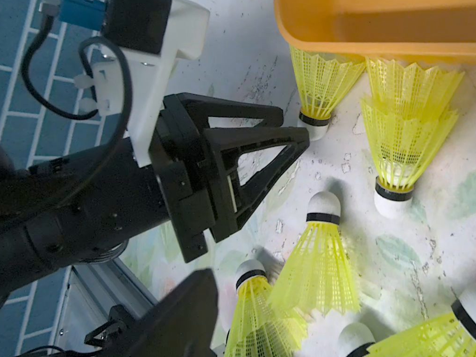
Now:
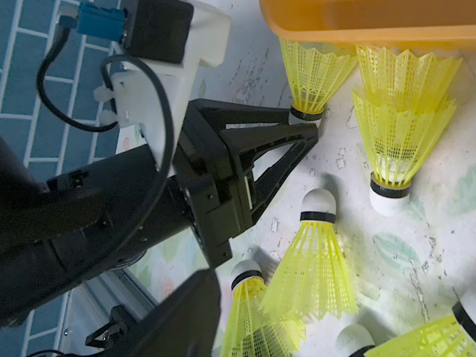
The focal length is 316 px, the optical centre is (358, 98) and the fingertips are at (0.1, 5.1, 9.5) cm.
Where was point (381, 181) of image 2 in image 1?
[386, 184]
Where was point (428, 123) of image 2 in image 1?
[431, 131]
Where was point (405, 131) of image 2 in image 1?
[410, 138]
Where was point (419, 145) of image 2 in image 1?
[423, 151]
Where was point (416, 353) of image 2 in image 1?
[417, 347]
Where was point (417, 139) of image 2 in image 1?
[421, 145]
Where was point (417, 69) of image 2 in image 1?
[423, 81]
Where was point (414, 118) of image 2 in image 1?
[419, 126]
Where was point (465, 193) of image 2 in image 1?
[465, 198]
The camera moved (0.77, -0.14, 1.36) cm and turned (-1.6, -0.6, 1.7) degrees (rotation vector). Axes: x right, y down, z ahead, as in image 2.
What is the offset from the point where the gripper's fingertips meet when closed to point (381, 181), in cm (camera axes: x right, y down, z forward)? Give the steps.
Match in image 1: (386, 184)
Lens distortion: small, but non-square pixels can throw off triangulation
Depth by eye ≈ 19.7 cm
Right of the camera ≈ 1.4 cm
Down from the camera ≈ 4.8 cm
From the fingertips = (right, down, depth) - fingertips = (1.4, 4.8, 19.7) - (0.1, 5.1, 9.5) = (1.3, -0.3, 10.2) cm
Is that point where the fingertips would close? no
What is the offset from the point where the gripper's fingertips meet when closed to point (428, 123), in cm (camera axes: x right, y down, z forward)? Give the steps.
Match in image 1: (431, 131)
Lens distortion: small
Without the rotation = (431, 131) rotated by (1.6, 0.6, -1.7) degrees = (435, 120)
Parallax in x = 435 - 428 = 7 px, too small to triangulate
Depth by eye ≈ 17.3 cm
Right of the camera = (x - centre x) * depth / focal length = (428 - 358) * 17.3 / 316 = 3.8 cm
Down from the camera = (y - centre y) * depth / focal length = (123 - 98) * 17.3 / 316 = 1.4 cm
From the fingertips = (right, down, depth) - fingertips = (3.8, 1.4, 17.3) - (0.1, 5.1, 9.5) = (3.7, -3.7, 7.8) cm
Is that point where the fingertips would close? no
